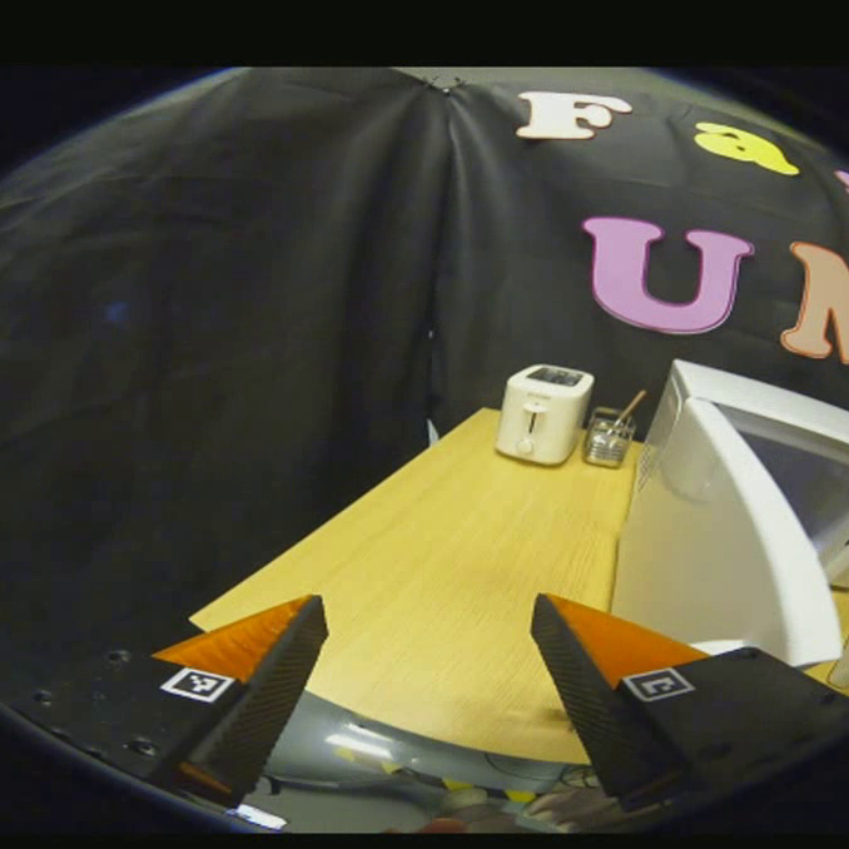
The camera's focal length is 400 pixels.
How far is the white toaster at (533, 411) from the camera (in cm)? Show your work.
Actual size ~ 13.1 cm
Opposite edges: (502, 404), (580, 423)
Size in the image = sqrt((580 - 502)**2 + (423 - 404)**2) = 80 px
Depth = focal length * actual size / size in the image = 400 * 13.1 / 80 = 65.5 cm
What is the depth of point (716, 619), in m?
0.15
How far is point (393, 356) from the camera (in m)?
0.77
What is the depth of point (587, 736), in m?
0.07
